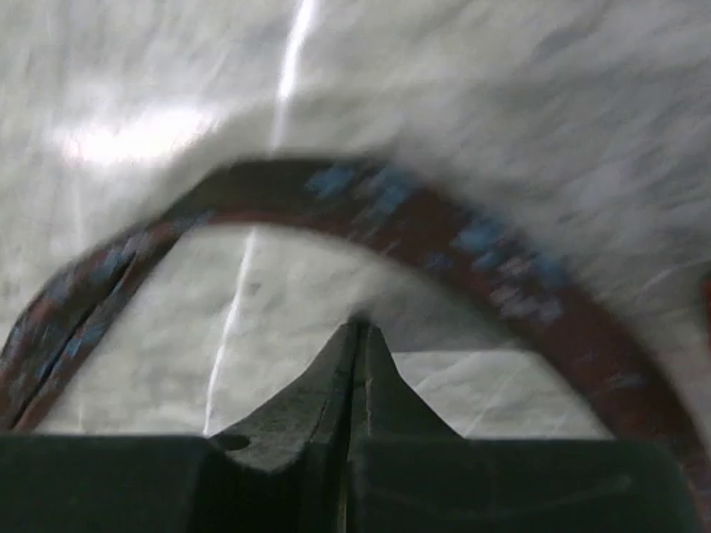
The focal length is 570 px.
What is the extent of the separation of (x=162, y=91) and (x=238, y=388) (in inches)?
3.42

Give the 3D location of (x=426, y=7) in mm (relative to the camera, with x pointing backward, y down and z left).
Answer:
(-105, -48, -13)

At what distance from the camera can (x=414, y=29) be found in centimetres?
10.7

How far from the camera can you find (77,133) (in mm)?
129

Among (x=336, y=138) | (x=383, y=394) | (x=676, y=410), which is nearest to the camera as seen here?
(x=383, y=394)

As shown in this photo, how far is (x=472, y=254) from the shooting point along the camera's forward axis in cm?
12.8

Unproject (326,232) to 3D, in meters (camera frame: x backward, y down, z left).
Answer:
(-0.129, -0.008, 0.006)

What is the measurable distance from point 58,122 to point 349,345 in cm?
8.1

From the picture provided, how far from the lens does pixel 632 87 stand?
107mm

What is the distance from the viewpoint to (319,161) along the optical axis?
4.90 inches

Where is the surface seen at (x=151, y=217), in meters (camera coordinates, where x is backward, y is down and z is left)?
(-0.138, -0.012, 0.049)

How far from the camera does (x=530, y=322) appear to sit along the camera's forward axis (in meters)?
0.133

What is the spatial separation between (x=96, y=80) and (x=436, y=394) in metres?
0.114

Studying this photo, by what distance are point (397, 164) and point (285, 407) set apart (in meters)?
0.058

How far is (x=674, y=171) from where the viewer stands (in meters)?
0.115

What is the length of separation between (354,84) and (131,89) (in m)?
0.047

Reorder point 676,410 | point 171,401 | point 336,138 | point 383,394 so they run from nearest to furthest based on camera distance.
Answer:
point 383,394 < point 336,138 < point 676,410 < point 171,401

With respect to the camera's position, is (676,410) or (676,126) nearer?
(676,126)

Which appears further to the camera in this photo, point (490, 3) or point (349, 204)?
point (349, 204)

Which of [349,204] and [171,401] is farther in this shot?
[171,401]

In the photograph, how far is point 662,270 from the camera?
0.128 m

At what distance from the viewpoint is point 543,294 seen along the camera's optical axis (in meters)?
0.131

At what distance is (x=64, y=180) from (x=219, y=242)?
0.038 metres
